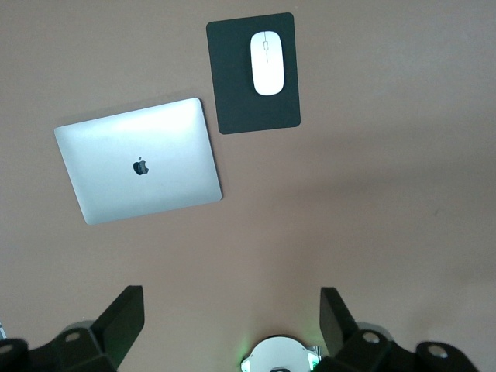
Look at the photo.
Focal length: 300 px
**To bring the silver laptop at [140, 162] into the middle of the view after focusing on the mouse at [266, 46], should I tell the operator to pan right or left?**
left

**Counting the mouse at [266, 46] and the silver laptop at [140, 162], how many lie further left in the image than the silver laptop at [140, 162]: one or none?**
none

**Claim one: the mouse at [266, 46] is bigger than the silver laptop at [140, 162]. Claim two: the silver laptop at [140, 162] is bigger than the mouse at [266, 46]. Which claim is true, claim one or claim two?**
claim two

